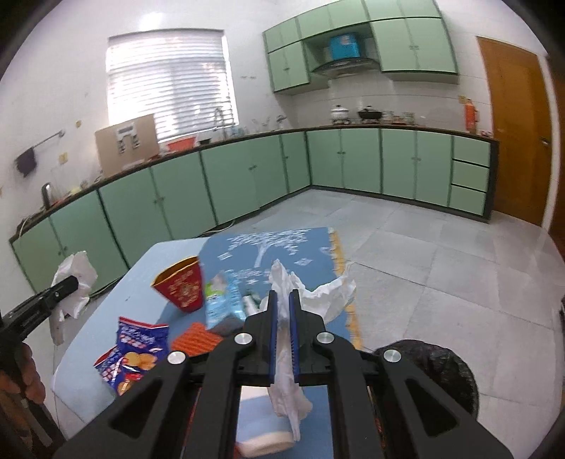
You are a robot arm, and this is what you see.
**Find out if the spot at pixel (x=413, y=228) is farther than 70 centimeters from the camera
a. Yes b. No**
a

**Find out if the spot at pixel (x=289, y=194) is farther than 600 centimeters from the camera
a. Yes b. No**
b

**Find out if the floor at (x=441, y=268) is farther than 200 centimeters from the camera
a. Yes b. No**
b

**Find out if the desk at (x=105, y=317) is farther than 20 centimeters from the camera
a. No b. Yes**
b

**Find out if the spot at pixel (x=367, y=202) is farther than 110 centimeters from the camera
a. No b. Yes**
b

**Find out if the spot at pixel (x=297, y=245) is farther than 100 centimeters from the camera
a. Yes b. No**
b

